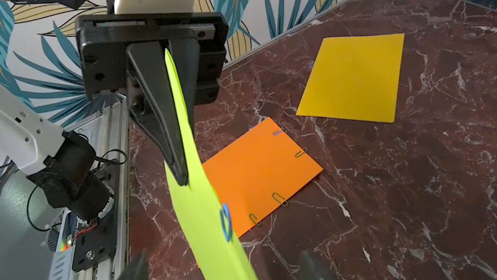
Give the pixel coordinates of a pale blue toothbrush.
no pale blue toothbrush visible
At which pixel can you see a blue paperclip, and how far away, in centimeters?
<225, 218>, 13.2cm
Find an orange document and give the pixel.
<258, 172>
